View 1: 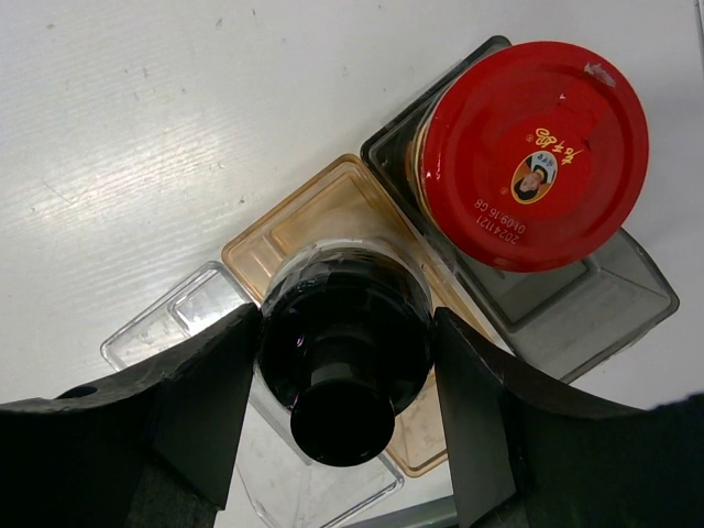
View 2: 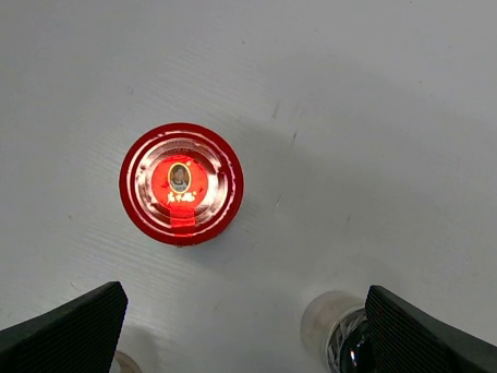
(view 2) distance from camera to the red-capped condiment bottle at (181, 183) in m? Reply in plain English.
Roughly 0.226 meters.

